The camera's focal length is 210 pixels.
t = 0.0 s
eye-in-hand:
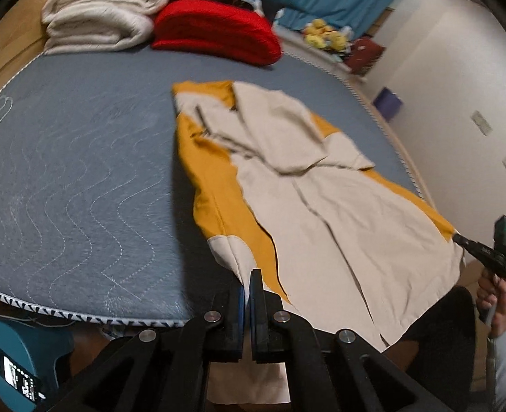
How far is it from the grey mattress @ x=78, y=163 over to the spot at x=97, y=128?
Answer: Close to 4.2in.
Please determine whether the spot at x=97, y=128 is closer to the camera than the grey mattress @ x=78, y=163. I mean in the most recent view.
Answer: no
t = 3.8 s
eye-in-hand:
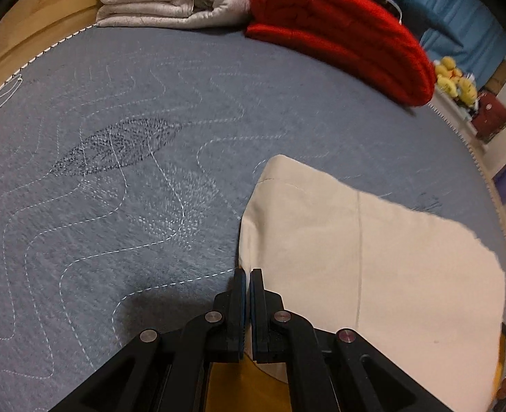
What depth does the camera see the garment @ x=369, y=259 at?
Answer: Roughly 6.5in.
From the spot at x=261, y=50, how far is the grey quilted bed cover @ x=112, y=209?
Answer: approx 18.1in
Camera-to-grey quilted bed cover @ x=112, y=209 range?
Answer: The grey quilted bed cover @ x=112, y=209 sits about 5.3in away.
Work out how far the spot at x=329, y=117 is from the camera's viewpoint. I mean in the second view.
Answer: 10.9in from the camera.
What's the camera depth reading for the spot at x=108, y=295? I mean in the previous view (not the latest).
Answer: Somewhere near 9.0in.
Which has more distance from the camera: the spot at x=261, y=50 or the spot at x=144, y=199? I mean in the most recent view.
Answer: The spot at x=261, y=50 is deeper.
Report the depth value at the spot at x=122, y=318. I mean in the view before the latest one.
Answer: Somewhere near 8.7in.
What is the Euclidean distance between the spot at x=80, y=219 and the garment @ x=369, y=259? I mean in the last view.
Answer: Estimated: 9.6in.
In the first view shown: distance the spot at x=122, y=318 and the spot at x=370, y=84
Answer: About 78.6in apart.
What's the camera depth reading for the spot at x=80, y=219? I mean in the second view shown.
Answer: It's 4.8in away.
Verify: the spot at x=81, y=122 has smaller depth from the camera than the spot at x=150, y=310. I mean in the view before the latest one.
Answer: no
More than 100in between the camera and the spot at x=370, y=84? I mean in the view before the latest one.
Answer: no
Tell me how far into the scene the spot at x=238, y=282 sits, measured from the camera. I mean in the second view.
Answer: 4.2in from the camera.
